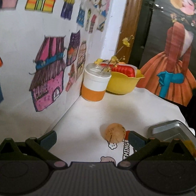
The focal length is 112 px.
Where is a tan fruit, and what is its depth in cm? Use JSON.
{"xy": [115, 134], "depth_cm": 22.2}
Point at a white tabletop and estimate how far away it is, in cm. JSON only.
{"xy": [121, 105], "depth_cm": 38.2}
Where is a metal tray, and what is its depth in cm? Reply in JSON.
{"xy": [171, 129], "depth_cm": 30.5}
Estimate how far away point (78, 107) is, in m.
0.32
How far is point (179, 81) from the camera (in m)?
0.68
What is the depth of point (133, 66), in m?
0.38
